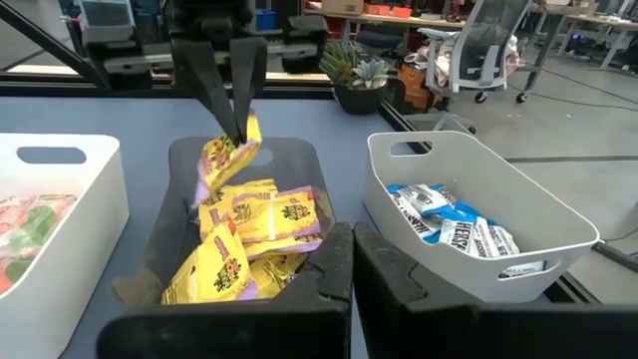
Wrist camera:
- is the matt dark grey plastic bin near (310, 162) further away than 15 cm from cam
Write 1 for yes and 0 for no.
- 1
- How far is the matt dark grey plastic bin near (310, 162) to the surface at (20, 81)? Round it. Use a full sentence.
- The actual distance between the matt dark grey plastic bin near (310, 162) and the surface at (20, 81) is close to 56 cm.
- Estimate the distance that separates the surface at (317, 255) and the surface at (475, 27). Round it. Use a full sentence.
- The straight-line distance between the surface at (317, 255) and the surface at (475, 27) is 218 cm.
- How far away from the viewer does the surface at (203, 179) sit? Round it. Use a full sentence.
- Relative to the camera, the surface at (203, 179) sits at a depth of 27 cm.
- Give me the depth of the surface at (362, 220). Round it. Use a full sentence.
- The surface at (362, 220) lies at roughly 37 cm from the camera.
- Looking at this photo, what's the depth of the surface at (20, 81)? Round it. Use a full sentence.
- The photo places the surface at (20, 81) at a depth of 55 cm.
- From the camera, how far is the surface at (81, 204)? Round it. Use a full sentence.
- The range from the camera to the surface at (81, 204) is 23 cm.
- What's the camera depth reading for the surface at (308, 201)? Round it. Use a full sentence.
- Measured from the camera, the surface at (308, 201) is 29 cm away.
